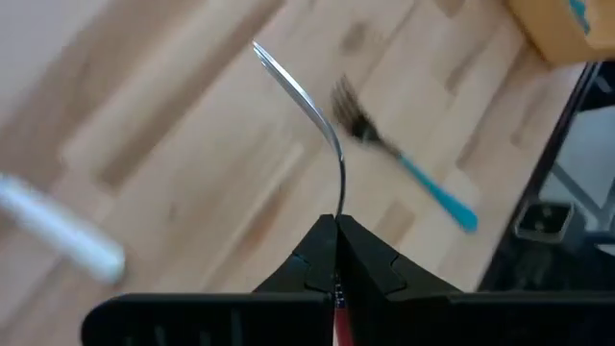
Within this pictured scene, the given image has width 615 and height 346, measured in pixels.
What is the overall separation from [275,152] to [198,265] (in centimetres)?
10.4

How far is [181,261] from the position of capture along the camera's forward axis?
0.738ft

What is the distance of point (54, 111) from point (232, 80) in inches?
4.74

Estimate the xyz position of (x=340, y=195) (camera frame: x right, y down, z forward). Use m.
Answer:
(0.027, 0.017, 0.269)

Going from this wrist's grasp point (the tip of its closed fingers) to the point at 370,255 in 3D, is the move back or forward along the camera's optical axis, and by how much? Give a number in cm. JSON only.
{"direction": "back", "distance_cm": 3.6}

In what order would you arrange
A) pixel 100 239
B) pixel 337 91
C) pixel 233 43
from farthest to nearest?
pixel 337 91 → pixel 233 43 → pixel 100 239

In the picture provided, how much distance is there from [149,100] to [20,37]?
0.272 feet

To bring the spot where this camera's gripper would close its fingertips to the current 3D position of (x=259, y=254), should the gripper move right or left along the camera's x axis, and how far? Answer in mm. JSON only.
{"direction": "left", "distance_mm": 49}

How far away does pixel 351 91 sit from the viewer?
0.924ft

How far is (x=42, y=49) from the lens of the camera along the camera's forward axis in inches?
8.05

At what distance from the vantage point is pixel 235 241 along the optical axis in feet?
0.784

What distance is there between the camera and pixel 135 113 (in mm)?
221

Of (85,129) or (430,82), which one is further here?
(430,82)

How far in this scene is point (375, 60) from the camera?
0.293m

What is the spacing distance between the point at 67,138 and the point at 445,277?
335mm

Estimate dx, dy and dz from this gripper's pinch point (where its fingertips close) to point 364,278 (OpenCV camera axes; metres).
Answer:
(0.002, 0.004, -0.039)

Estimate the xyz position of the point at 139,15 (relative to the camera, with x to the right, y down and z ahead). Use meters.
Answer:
(-0.124, -0.117, 0.226)

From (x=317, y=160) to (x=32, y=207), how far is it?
0.198 metres

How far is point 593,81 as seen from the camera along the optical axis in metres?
0.408

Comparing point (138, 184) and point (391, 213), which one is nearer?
point (138, 184)

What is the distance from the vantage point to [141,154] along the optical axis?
0.221 meters

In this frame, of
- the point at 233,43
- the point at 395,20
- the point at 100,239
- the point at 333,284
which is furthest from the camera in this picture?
the point at 395,20

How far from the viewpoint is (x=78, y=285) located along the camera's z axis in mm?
203

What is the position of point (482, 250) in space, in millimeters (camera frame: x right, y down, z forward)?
(181, 78, 323)

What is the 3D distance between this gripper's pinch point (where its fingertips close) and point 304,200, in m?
0.151

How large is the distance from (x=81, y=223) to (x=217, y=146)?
0.340 ft

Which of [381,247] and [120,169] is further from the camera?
[120,169]
